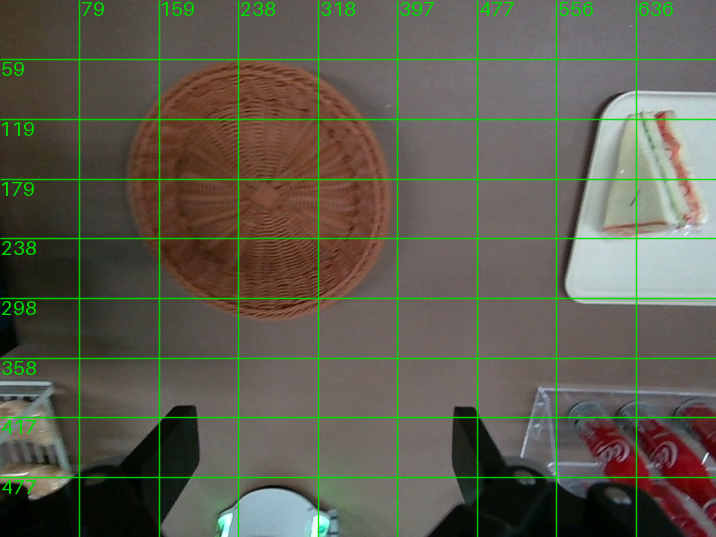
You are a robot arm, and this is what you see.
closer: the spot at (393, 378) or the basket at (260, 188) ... basket at (260, 188)
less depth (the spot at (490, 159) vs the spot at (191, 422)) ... spot at (191, 422)
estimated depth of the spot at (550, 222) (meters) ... 0.551
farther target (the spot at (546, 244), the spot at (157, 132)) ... spot at (546, 244)
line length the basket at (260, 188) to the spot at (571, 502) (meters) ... 0.480
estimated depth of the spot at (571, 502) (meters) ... 0.103
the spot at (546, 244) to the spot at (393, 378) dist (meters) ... 0.285
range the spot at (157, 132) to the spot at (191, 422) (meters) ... 0.420
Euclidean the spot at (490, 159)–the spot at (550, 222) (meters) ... 0.116
